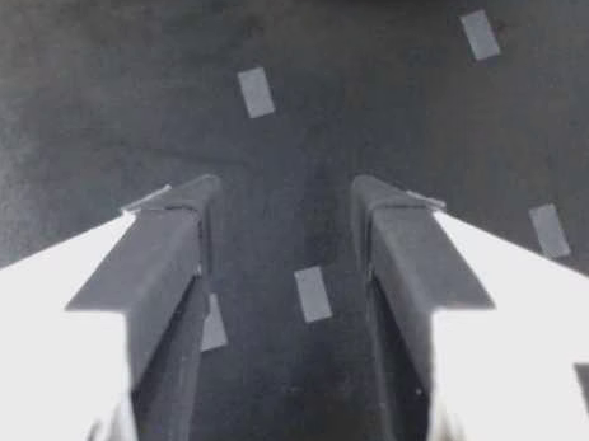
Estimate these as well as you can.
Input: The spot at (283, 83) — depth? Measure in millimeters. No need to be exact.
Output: about 309 mm
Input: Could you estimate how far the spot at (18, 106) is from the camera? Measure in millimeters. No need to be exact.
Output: about 308 mm
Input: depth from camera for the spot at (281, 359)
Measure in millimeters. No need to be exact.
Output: about 291 mm
